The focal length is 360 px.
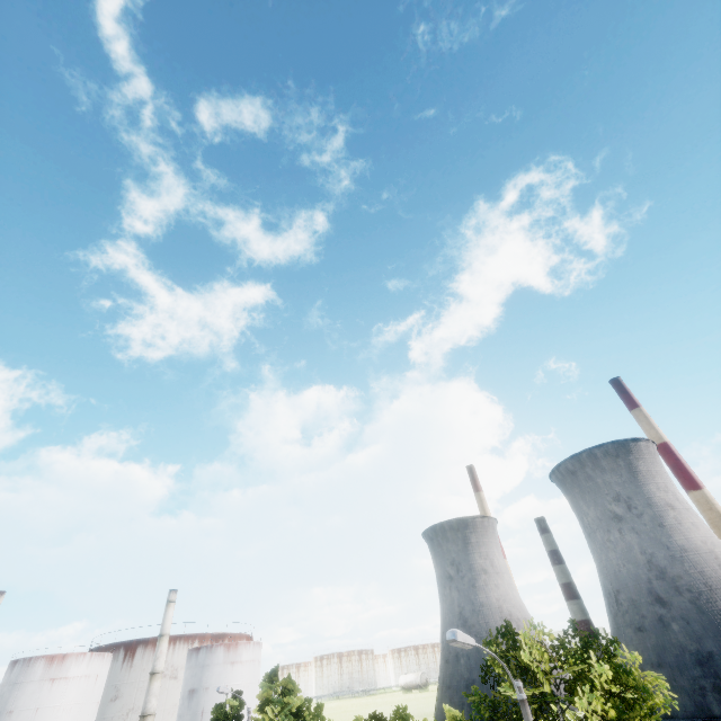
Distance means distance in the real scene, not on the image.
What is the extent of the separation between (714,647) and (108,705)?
117 m

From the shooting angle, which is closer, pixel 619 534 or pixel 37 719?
pixel 37 719

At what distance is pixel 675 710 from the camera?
54.9 metres

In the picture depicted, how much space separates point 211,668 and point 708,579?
283 ft

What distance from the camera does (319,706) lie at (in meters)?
36.0

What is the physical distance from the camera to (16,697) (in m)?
48.5

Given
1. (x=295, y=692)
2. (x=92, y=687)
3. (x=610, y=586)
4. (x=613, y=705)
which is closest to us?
(x=613, y=705)

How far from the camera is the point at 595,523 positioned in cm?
7850

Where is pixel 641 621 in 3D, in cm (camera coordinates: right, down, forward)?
(5039, 4675, 6462)

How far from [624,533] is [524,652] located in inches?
3075

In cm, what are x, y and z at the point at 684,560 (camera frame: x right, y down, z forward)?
(5879, 3630, 6544)

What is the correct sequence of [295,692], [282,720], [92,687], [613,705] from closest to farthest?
[613,705] < [282,720] < [295,692] < [92,687]

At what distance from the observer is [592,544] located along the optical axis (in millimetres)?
79500

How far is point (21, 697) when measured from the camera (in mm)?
48531

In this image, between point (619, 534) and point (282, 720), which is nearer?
point (282, 720)

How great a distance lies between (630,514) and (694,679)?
2578 centimetres

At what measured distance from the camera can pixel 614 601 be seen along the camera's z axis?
7088cm

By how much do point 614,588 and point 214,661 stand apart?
76073 millimetres

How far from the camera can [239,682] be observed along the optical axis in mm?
60781

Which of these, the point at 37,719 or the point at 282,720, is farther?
the point at 37,719

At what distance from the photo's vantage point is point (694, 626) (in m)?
58.9

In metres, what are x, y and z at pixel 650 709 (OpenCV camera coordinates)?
(9.40, 11.30, 11.68)

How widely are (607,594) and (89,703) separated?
92.1m
